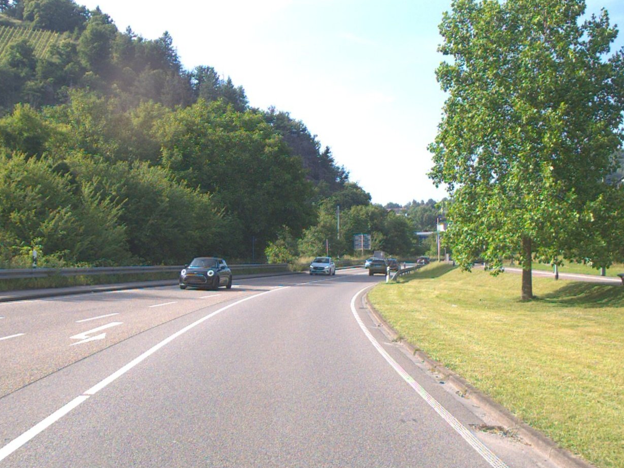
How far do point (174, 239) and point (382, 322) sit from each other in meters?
30.5

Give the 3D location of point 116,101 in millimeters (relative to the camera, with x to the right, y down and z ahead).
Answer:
(-14706, -9519, 61504)

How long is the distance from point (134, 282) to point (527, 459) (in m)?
33.7

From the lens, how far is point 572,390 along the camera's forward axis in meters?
9.26

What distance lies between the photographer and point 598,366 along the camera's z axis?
12299 mm

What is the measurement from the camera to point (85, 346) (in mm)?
13481

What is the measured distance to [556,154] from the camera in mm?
29806

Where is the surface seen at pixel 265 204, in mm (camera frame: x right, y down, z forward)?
(-3675, -2255, 65654)

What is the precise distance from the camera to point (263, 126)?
70.2 meters

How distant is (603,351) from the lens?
14.6 meters

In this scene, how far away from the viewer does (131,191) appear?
1806 inches

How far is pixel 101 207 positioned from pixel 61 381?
1340 inches

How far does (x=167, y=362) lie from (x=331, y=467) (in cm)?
617

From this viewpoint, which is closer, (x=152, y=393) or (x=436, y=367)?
(x=152, y=393)

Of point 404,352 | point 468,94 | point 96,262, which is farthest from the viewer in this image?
point 96,262

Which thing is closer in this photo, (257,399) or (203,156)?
(257,399)

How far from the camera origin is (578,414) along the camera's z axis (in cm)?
774

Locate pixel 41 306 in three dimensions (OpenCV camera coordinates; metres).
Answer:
(-7.57, 1.92, 22.70)

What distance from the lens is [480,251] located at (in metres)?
30.7

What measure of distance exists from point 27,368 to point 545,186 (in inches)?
847

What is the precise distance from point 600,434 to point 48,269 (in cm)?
2695

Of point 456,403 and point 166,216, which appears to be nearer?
point 456,403

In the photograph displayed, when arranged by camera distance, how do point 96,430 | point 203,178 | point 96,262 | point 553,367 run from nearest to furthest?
1. point 96,430
2. point 553,367
3. point 96,262
4. point 203,178
